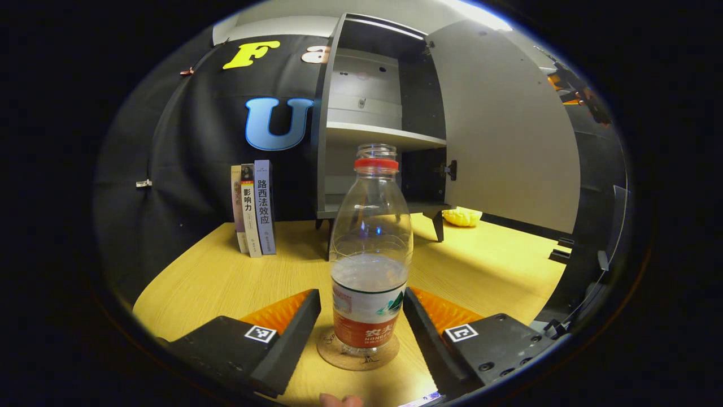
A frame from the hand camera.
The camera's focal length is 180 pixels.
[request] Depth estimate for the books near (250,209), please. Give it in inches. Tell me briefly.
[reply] It's about 13.7 inches away.
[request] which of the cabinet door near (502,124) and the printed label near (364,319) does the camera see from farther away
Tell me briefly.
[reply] The cabinet door is further.
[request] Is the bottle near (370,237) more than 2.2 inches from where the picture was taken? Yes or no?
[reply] yes
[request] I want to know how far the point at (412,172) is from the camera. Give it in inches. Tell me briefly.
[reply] I'd say 24.3 inches.
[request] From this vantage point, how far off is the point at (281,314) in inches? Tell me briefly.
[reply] It's 3.6 inches away.
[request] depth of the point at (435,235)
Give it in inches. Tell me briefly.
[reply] 22.7 inches, roughly.
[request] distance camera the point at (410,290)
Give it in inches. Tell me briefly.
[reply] The point at (410,290) sits about 5.2 inches away.
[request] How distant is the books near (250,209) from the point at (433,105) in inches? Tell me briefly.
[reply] My estimate is 25.9 inches.
